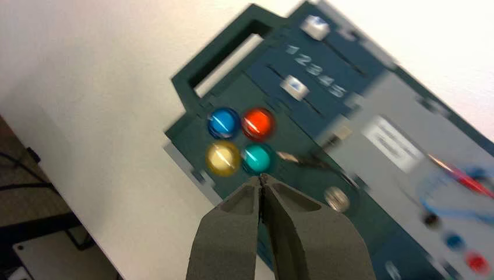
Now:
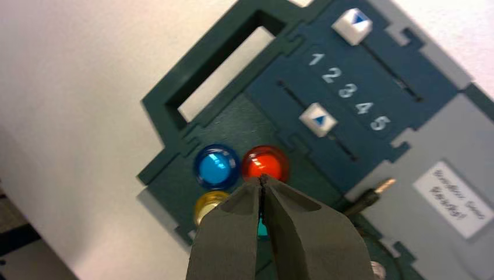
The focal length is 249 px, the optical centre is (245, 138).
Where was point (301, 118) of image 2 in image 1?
[284, 87]
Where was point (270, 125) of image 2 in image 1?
[262, 94]
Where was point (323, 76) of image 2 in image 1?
[299, 61]
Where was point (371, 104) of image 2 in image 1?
[333, 80]
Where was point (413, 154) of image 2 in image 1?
[364, 114]
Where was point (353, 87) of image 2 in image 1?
[319, 69]
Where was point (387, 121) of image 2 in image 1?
[345, 91]
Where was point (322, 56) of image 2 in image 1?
[298, 48]
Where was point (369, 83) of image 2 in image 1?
[330, 66]
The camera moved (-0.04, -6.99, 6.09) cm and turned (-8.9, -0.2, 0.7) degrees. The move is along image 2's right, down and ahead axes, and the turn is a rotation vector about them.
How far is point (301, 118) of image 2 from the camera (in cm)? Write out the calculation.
Same point in image 1: (284, 87)
Lens distortion: small
Without the rotation = (284, 87) rotated by (8.9, 0.2, -0.7) degrees = (286, 44)
Disparity in y = 44 - 118 = -74 px
Pixels from centre = 44 - 138 = -94 px
Depth = (focal length × move down - pixels from centre × move ahead) / disparity = (249 × (-6.99) - (-94) × 6.09) / (-74) = (-1740.51 - (-572.46)) / (-74) = -1168.05 / (-74) = 15.8 cm
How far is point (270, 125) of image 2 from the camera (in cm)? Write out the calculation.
Same point in image 1: (262, 94)
Lens distortion: small
Without the rotation = (262, 94) rotated by (8.9, 0.2, -0.7) degrees = (263, 52)
Disparity in y = 52 - 125 = -73 px
Pixels from centre = 52 - 138 = -86 px
Depth = (focal length × move down - pixels from centre × move ahead) / disparity = (249 × (-6.99) - (-86) × 6.09) / (-73) = (-1740.51 - (-523.74)) / (-73) = -1216.77 / (-73) = 16.7 cm
